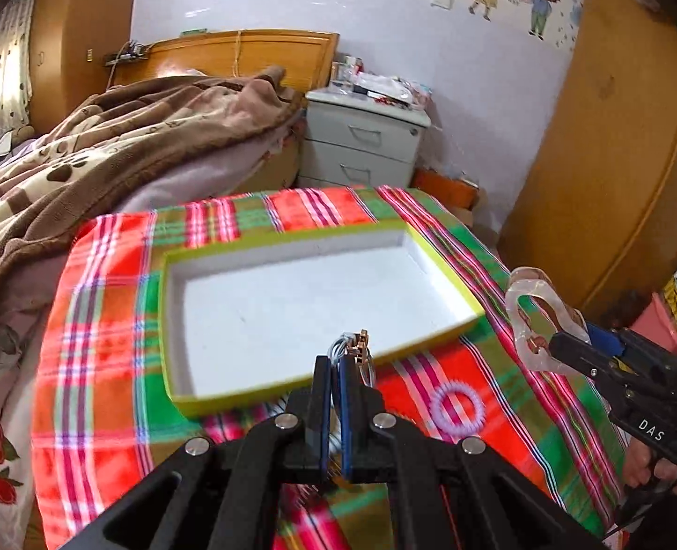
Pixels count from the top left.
Prompt: Where in the image can you see a yellow-green box?
Response: [424, 342]

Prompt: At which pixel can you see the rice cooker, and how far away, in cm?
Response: I can't tell, because I don't see any rice cooker.

Prompt: What's the camera depth reading for pixel [165, 139]? Round it.
Response: 49 centimetres or so.

